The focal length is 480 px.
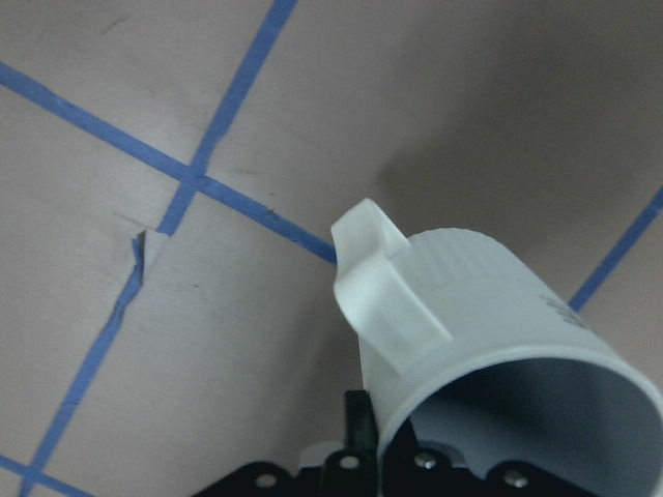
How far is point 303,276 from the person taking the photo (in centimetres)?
29.4

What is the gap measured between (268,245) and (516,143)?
6.09 inches

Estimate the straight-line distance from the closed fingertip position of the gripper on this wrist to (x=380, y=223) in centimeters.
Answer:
6.9

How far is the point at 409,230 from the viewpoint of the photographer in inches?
11.27

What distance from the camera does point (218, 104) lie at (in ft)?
0.86

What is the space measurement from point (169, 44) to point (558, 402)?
246mm

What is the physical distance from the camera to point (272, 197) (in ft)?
0.91

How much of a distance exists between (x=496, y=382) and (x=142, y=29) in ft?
0.80

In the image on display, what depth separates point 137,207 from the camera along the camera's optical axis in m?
0.28

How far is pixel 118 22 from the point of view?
0.25 m

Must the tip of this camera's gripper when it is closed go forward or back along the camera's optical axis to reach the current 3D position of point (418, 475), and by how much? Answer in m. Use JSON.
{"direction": "back", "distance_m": 0.052}

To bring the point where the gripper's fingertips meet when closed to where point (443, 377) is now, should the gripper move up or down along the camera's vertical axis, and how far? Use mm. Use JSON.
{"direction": "up", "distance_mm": 26}

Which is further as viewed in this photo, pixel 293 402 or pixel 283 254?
pixel 293 402

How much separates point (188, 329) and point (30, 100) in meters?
0.15

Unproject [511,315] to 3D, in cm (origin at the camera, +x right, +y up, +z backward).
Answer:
(4.8, -1.8, -13.1)

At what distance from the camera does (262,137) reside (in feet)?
0.88

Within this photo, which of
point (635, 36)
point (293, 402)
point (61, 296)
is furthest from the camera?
point (293, 402)

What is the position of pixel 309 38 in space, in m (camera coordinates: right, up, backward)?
(-0.013, 0.111, -0.252)

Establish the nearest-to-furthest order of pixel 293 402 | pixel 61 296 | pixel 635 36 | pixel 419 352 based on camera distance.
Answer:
pixel 419 352
pixel 635 36
pixel 61 296
pixel 293 402

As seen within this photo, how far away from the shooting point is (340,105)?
0.26 meters

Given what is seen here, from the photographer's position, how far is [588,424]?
15.9 cm

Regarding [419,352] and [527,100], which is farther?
[527,100]

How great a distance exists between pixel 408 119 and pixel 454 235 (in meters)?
0.10

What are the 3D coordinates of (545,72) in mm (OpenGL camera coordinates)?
(115, 97, -262)

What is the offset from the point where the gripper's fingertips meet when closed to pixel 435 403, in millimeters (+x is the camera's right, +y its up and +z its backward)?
(30, -7, -43)

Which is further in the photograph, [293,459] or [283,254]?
[293,459]

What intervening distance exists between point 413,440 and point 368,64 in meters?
0.20
